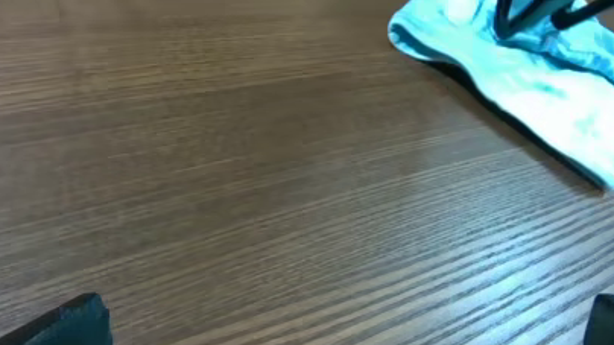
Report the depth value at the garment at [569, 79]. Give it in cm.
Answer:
The garment at [569, 79] has a depth from the camera of 36.7 cm.
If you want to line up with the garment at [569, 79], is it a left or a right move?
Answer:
With the gripper as reference, the garment at [569, 79] sits to the right.
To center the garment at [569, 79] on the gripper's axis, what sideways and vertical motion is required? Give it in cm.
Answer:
The sideways and vertical offset from the gripper's axis to the garment at [569, 79] is 16.2 cm right and 4.6 cm down.
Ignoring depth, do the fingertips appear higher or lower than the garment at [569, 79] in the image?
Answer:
The fingertips are lower in the image.
